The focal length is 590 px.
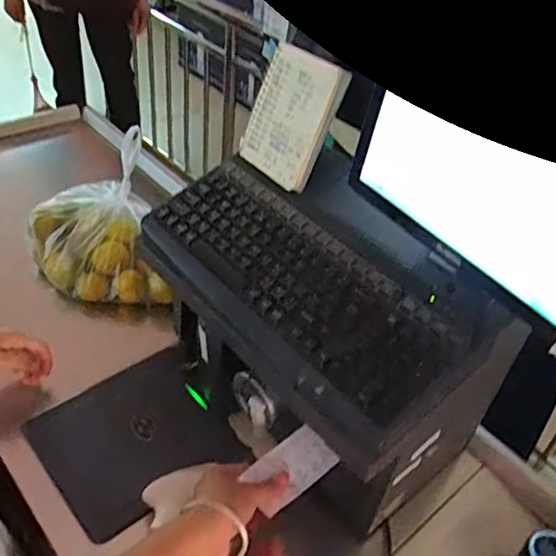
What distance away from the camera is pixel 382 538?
702mm

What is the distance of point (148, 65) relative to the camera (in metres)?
2.43

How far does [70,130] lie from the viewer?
1403 millimetres

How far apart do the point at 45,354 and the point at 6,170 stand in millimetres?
734

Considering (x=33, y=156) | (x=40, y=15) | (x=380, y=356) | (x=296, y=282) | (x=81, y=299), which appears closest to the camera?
(x=380, y=356)

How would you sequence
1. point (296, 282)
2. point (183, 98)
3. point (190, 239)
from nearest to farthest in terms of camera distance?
point (296, 282), point (190, 239), point (183, 98)

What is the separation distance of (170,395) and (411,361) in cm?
39.5

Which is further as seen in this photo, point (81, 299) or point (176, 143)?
point (176, 143)

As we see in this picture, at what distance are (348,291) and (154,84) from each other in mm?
2193

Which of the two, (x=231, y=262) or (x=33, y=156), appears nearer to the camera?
(x=231, y=262)

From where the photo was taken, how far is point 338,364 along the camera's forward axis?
554 millimetres

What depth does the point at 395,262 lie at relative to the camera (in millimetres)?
617

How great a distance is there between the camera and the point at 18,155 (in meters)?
1.36

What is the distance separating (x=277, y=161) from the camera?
701 mm

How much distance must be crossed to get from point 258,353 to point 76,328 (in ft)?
1.65

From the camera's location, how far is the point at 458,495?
2.584 ft

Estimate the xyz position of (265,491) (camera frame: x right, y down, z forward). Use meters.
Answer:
(-0.012, 0.219, 0.606)

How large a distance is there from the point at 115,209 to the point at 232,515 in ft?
1.80

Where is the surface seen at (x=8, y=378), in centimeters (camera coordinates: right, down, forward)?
(-40.2, 15.0, 88.4)

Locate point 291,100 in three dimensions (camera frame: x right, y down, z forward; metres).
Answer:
(0.015, -0.205, 0.683)

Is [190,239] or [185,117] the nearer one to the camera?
[190,239]

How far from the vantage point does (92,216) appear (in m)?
0.92

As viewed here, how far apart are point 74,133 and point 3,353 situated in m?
0.80
